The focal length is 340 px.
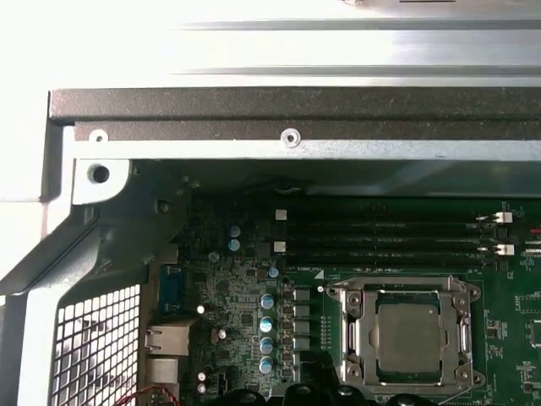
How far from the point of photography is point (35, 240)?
87mm

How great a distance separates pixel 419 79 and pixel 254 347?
0.780 ft

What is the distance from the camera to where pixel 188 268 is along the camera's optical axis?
0.755 feet

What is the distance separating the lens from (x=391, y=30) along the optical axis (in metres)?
0.265

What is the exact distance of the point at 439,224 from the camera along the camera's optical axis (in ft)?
0.741

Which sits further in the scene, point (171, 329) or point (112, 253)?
point (171, 329)

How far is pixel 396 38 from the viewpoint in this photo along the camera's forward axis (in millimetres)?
265

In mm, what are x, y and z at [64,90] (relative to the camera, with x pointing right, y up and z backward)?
(-54, 31, -87)

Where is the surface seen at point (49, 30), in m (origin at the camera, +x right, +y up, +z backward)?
(-0.181, 0.145, -0.270)

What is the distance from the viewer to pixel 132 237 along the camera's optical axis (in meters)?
0.130

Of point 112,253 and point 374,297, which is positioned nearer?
point 112,253

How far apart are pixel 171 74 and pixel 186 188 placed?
0.133 meters

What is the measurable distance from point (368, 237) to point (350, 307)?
4.8cm

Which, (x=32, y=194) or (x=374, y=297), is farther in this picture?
(x=374, y=297)

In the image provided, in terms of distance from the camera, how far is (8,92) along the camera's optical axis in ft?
0.286

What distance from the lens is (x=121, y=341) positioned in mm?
172
